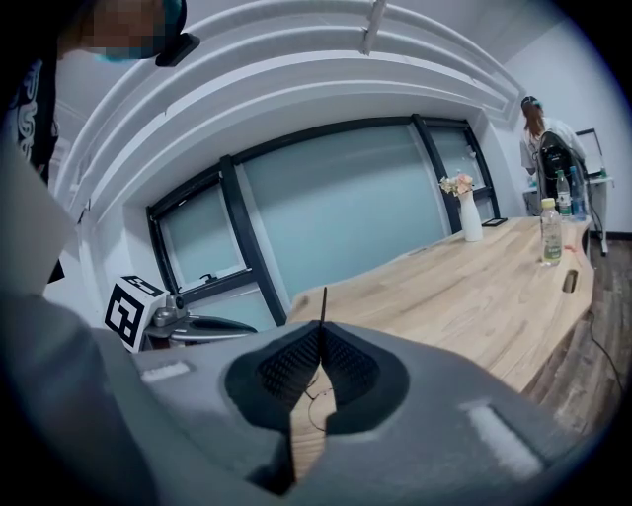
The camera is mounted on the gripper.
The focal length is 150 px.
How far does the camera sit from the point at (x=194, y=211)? about 104.6cm
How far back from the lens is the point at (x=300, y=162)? about 107.7cm
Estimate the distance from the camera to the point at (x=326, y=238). about 112.7cm
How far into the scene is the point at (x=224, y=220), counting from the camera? about 107.3cm
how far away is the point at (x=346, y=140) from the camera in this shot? about 108.4cm
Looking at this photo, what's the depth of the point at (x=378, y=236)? about 114.9cm
